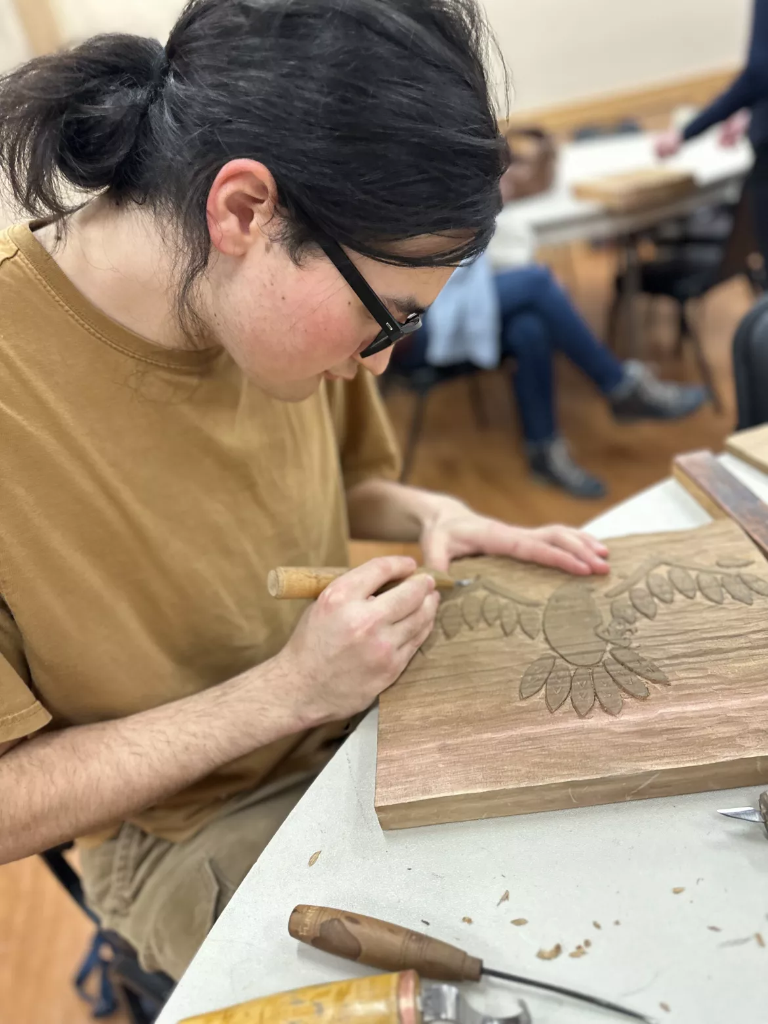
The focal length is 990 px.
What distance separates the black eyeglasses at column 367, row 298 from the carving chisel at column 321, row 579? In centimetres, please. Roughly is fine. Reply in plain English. I get 27 cm.
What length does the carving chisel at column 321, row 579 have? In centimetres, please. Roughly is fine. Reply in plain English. I make the carving chisel at column 321, row 579 about 19 cm.
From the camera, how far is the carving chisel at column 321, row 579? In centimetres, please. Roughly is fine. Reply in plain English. 94 cm or so.
